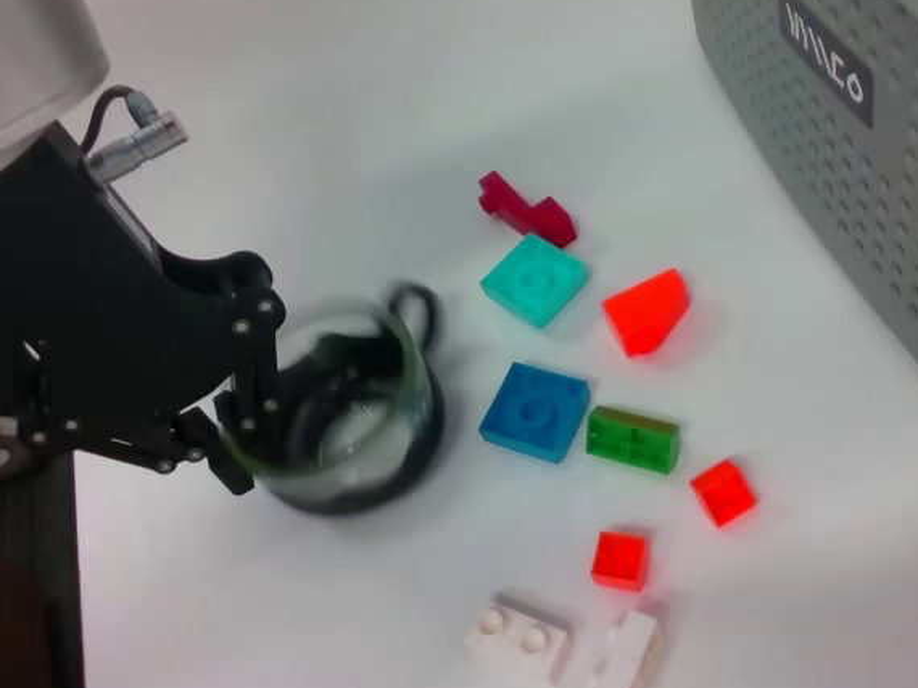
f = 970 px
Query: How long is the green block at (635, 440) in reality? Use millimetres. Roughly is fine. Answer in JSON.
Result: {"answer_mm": 33}
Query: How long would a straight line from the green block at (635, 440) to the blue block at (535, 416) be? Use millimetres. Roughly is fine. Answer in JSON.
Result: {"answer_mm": 39}
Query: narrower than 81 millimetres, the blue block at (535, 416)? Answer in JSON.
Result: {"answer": true}
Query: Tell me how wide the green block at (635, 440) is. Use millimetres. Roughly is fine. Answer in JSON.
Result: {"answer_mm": 17}
